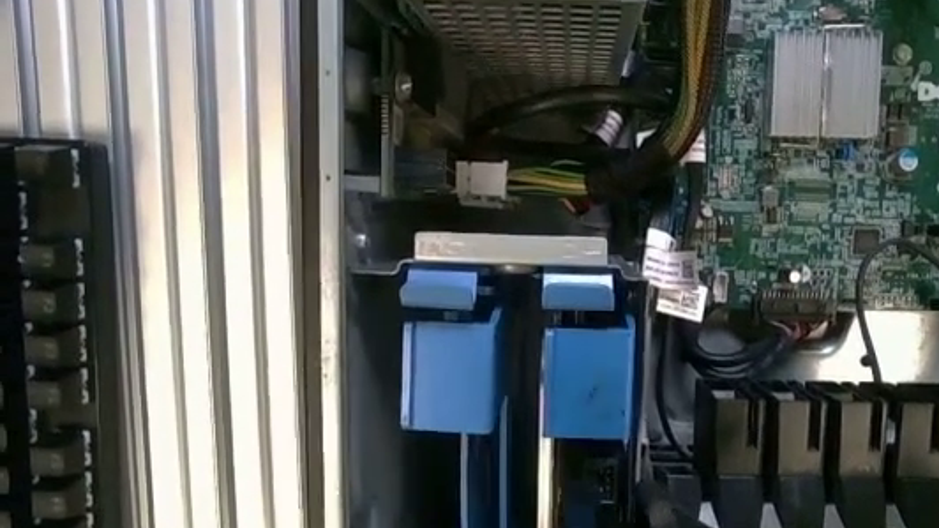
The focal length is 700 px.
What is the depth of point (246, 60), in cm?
31.5
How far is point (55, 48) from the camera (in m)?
0.313
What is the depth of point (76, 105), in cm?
31.5
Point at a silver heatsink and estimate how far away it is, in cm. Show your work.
Pixel: (825, 69)
Edges: (826, 29), (826, 138)
Span in the image = 138 - 29 = 109 px
Real span ≈ 4.4 cm
Depth = focal length × real span / span in the image = 700 × 4.4 / 109 = 28.3 cm
